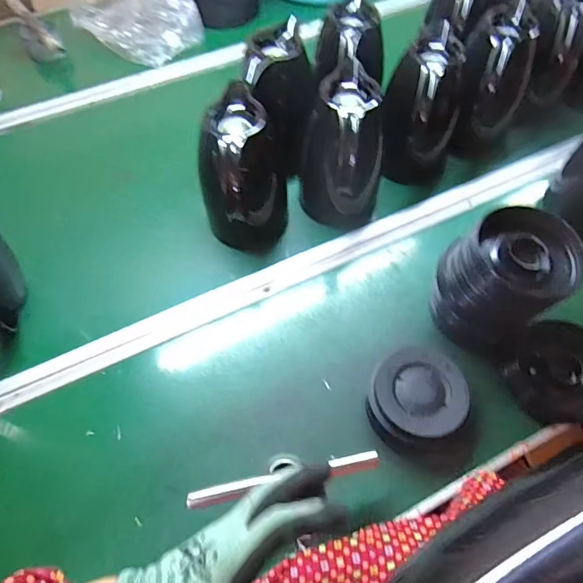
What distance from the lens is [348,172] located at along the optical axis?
550mm

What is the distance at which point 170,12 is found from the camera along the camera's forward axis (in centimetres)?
92.6

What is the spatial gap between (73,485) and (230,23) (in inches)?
37.90

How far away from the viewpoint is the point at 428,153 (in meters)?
0.701

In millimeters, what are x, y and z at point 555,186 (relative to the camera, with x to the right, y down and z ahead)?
(417, -166, 691)

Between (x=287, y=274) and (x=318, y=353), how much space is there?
133 mm

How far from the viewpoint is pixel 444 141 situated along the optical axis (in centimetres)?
69.5

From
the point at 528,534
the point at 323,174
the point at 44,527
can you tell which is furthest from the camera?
the point at 323,174

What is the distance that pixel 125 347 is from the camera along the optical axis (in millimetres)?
599

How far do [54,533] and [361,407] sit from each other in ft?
1.244

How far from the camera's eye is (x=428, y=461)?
0.515 meters

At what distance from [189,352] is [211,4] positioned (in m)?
0.795

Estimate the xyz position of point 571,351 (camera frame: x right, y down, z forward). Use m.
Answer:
(0.350, 0.075, 0.546)

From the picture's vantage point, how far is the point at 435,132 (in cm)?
67.6

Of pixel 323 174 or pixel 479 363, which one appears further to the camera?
pixel 323 174

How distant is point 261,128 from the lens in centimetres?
53.4

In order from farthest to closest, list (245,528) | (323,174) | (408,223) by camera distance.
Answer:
(408,223), (323,174), (245,528)

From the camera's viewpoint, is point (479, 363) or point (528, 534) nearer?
point (528, 534)

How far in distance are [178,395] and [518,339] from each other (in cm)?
44.1

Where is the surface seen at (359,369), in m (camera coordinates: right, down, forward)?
(0.090, 0.103, 0.578)

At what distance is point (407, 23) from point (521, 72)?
0.269 m

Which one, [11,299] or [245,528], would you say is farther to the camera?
[11,299]

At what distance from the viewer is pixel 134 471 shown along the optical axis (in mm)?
518
